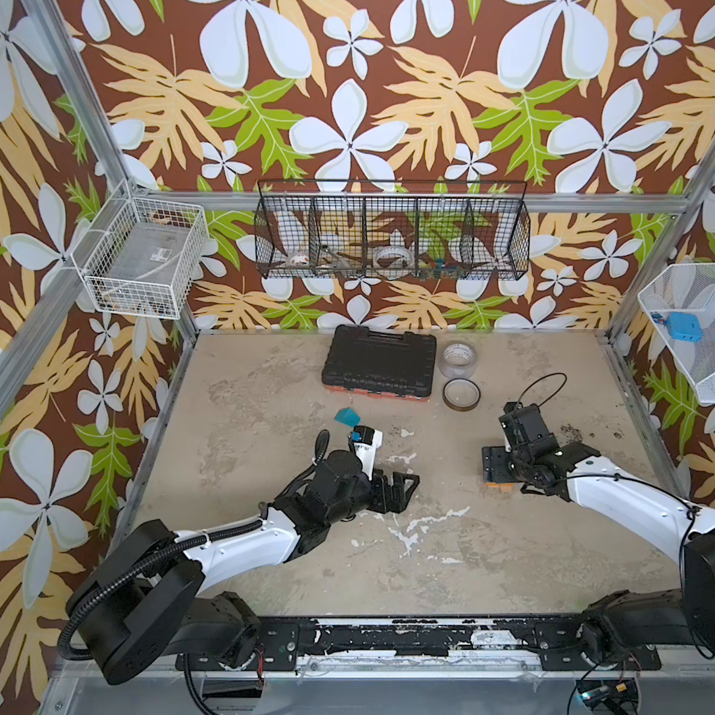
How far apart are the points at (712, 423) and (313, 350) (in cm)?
92.0
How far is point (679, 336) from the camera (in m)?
0.862
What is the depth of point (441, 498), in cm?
92.7
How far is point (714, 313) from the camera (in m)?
0.893
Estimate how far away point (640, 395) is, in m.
1.158
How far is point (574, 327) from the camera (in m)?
1.268
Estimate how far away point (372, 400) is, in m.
1.081
